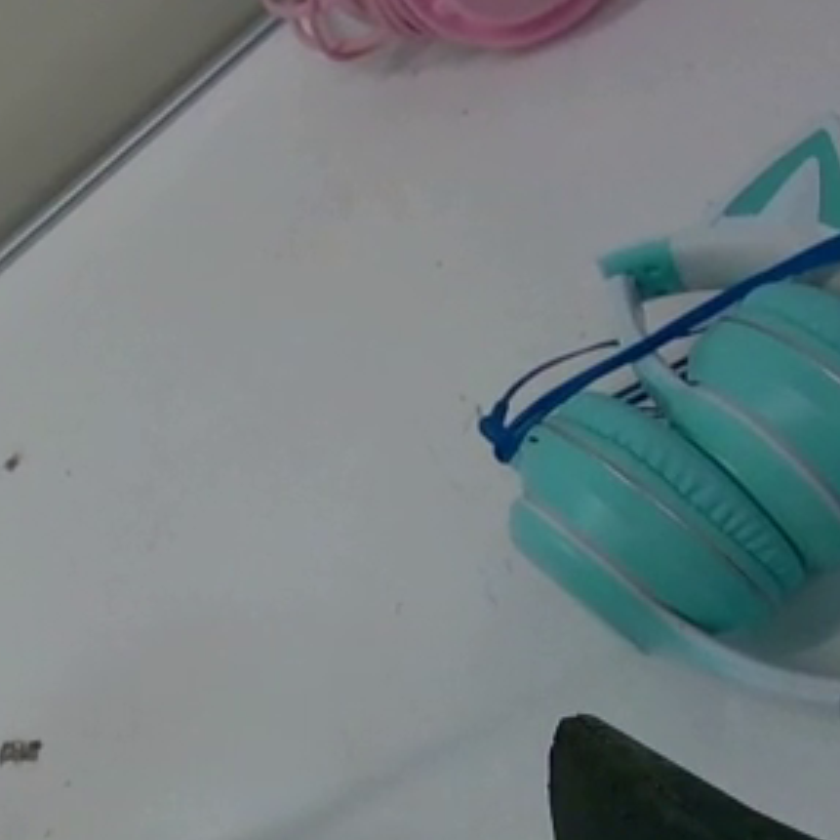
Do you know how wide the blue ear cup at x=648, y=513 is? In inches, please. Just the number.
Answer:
2.0
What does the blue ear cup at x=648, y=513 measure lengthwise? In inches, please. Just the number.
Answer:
3.3
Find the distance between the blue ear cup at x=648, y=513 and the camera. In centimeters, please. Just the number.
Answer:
31.6
